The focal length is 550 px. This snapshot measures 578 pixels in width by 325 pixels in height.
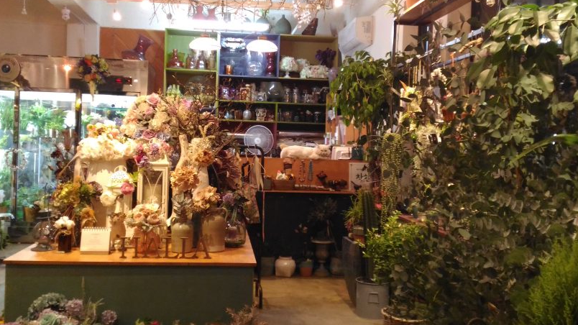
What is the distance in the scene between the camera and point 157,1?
4.25m

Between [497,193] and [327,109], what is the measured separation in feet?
20.2

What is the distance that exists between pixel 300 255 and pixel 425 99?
3497 millimetres

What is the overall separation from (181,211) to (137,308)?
506 millimetres

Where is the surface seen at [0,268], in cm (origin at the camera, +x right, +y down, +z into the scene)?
(-315, 116, 593)

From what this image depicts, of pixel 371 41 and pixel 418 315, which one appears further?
pixel 371 41

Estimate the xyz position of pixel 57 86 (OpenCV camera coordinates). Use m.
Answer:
(-3.28, -1.08, 7.71)

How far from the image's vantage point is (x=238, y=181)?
3281 millimetres

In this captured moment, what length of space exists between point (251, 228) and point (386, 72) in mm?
2512

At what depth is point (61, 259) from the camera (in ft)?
8.38

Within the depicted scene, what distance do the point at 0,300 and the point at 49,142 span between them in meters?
3.83

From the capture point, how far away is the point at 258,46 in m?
6.87

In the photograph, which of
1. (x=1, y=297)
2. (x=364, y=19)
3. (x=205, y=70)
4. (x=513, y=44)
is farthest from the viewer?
(x=205, y=70)

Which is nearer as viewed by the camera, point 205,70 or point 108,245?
point 108,245

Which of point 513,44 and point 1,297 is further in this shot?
point 1,297

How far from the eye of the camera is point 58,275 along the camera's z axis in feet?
8.44

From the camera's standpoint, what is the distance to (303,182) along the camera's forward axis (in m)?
6.16

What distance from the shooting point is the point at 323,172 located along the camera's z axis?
6.20 m

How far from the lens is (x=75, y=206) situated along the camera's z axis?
2.79 meters

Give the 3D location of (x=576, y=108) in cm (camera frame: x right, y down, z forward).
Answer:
(115, -22, 226)

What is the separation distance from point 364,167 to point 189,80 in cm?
421

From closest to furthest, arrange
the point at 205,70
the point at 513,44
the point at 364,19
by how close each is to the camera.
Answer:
the point at 513,44
the point at 364,19
the point at 205,70

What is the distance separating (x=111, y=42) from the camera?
8743 mm
